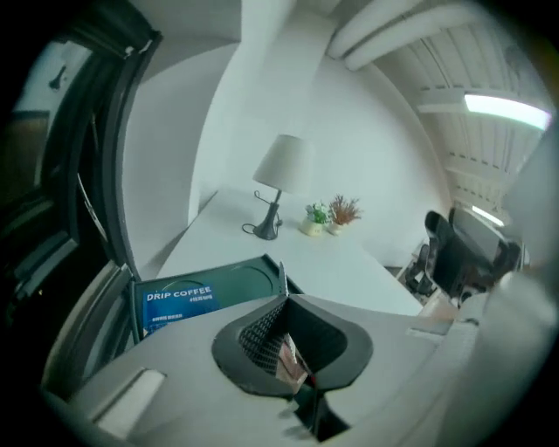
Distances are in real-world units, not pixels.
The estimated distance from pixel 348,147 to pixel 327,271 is 119 cm.
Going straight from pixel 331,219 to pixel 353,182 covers 85 cm.
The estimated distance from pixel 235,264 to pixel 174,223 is 32 cm.
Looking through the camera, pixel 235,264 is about 23 cm away.
